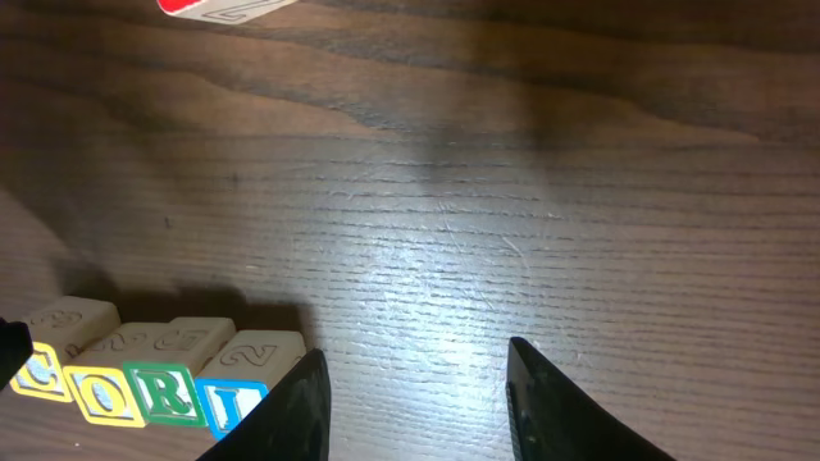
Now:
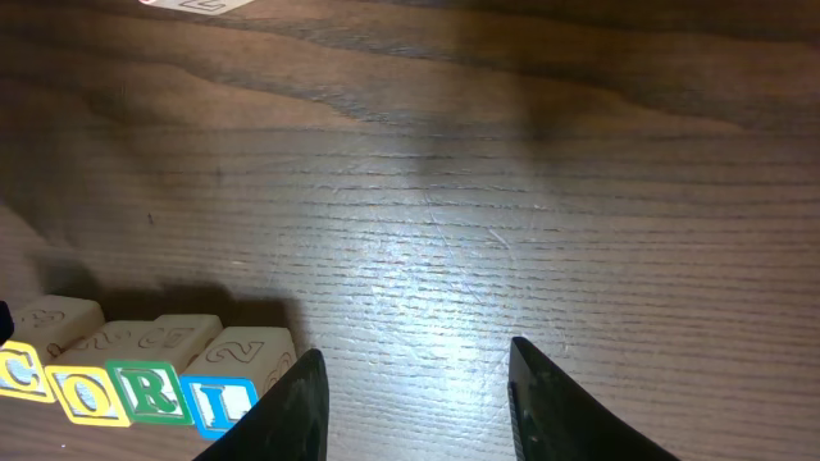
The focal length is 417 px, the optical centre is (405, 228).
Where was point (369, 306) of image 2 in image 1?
[382, 312]
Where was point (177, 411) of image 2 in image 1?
[191, 413]
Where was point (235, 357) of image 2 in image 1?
[248, 361]
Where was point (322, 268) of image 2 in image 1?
[335, 273]
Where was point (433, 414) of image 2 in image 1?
[444, 420]
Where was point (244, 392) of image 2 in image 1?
[257, 395]
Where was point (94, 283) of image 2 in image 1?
[110, 285]
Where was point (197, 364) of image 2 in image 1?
[212, 367]
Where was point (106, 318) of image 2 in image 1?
[122, 319]
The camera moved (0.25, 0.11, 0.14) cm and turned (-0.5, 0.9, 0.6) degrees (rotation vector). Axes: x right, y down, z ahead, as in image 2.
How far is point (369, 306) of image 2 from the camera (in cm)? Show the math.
In image 1: (382, 312)
Lens distortion: small
Corrected for the turn = (382, 312) rotated by (0.5, -0.9, -0.6) degrees = (376, 309)
Disparity in x = 376 - 369 = 7 px, too small to triangulate
Depth: about 15.8 cm
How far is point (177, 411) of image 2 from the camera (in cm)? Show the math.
In image 1: (191, 413)
Lens distortion: small
Corrected for the turn = (191, 413) rotated by (0.5, -0.9, -0.6) degrees = (185, 412)
Disparity in x = 185 - 177 = 8 px, too small to triangulate
Depth: about 15.5 cm
